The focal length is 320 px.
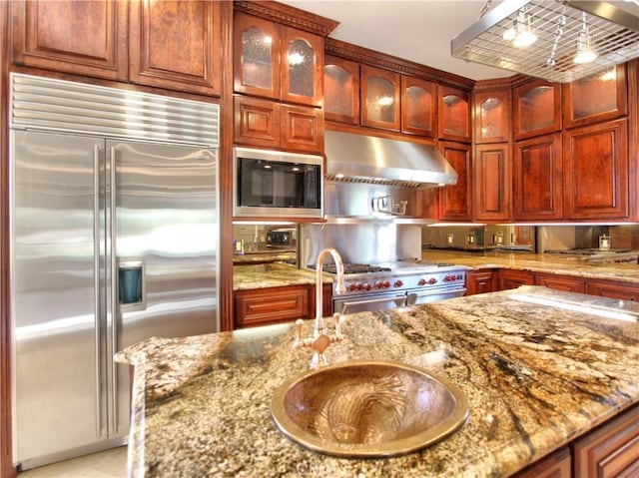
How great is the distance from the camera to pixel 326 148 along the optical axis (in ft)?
8.67

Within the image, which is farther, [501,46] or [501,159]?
[501,159]

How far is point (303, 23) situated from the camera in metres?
2.42

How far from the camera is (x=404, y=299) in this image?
279 cm

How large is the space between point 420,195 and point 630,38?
2278 mm

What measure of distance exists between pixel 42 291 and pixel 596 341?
2.40 m

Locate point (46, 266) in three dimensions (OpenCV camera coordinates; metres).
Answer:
(-1.40, 0.14, 1.67)

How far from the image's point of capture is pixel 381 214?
3350 mm

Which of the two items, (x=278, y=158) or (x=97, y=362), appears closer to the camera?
(x=97, y=362)

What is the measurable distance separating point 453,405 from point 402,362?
22 cm

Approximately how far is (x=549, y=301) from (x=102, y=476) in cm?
245

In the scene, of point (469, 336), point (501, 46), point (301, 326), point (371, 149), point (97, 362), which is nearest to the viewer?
point (301, 326)

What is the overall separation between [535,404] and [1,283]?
223cm

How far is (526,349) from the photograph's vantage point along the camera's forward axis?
100 cm

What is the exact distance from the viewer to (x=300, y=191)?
8.09ft

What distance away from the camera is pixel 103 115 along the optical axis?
5.89 feet

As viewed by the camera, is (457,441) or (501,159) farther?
(501,159)

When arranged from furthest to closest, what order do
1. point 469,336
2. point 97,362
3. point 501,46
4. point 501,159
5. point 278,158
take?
point 501,159, point 278,158, point 97,362, point 501,46, point 469,336

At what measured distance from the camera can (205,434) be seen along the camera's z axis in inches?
23.7

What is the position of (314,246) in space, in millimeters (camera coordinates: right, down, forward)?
(-52, 76, 3072)

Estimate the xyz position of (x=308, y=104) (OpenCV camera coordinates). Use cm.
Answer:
(-9, -103, 249)

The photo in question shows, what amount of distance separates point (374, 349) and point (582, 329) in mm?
808

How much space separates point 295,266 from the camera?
3053mm
